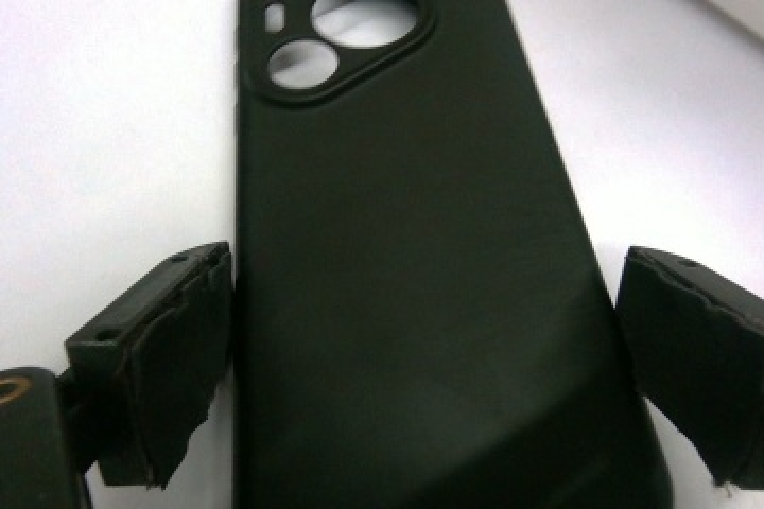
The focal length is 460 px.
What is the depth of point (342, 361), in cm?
8.4
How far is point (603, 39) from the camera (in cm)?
13.7
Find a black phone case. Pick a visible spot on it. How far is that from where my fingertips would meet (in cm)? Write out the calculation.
Where the fingertips would meet: pixel (421, 285), depth: about 11.4 cm
Black phone case: pixel (433, 378), depth: about 8.2 cm
Ahead = object depth - fingertip depth = 8.2 - 11.4 = -3.2 cm
Right of the fingertips: about 0.0 cm
Down from the fingertips: about 1.5 cm
Total distance = sqrt(ahead^2 + right^2 + down^2) = sqrt((-3.2)^2 + 0.0^2 + 1.5^2) = 3.5 cm
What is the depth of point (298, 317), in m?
0.087
